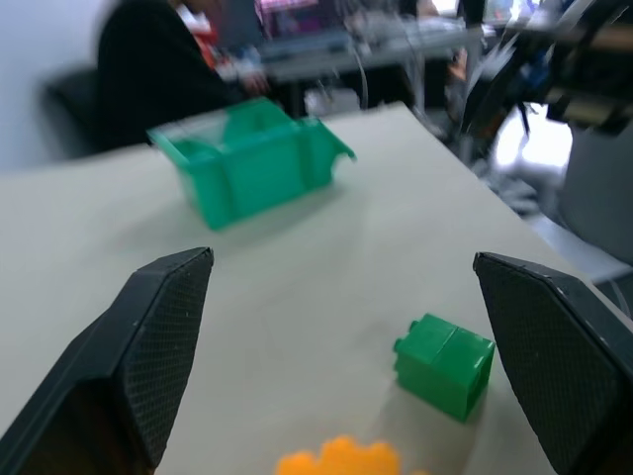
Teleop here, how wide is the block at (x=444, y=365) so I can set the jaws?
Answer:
48 mm
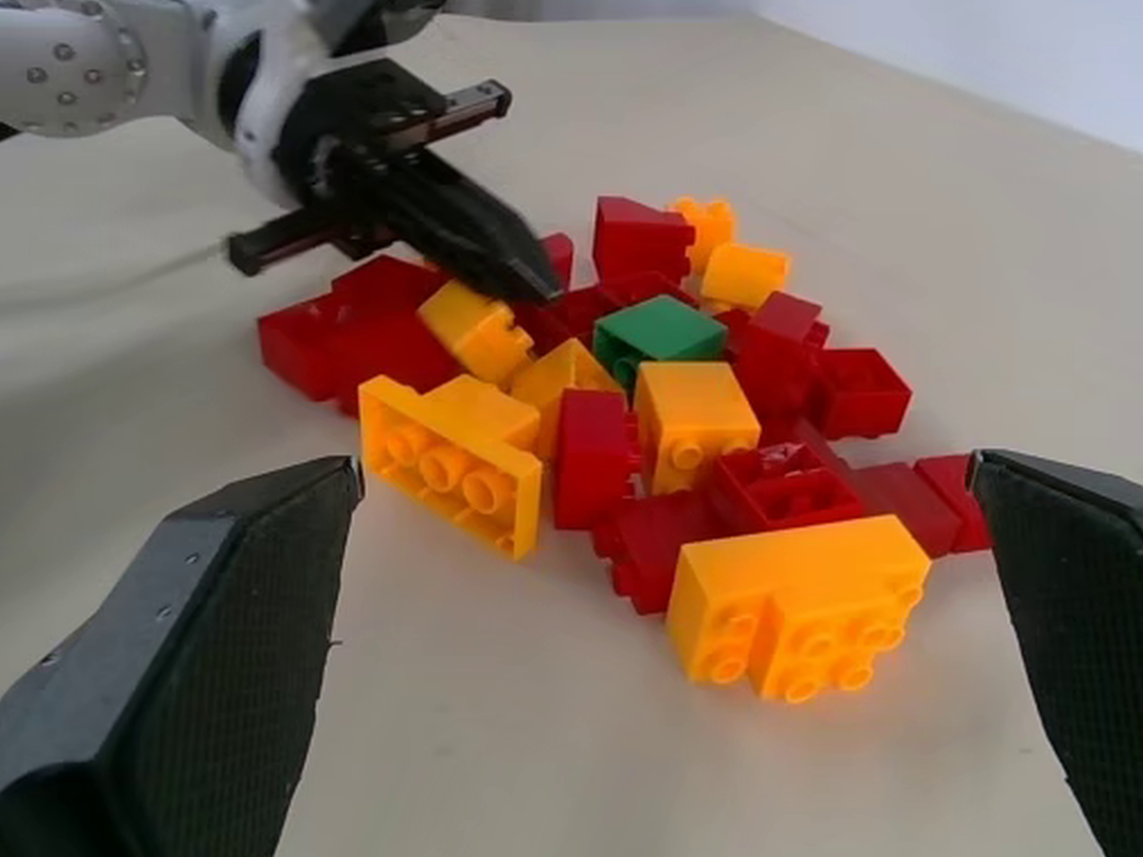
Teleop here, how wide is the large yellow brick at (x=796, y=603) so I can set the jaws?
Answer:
42 mm
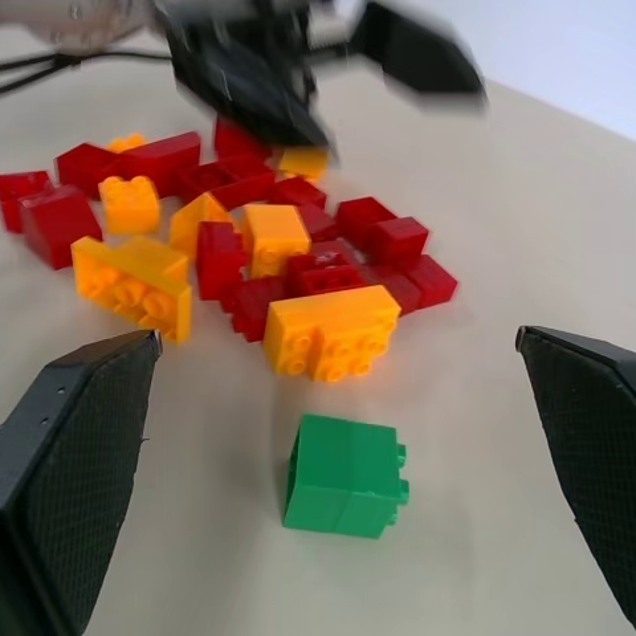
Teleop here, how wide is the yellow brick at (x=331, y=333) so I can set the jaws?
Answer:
41 mm
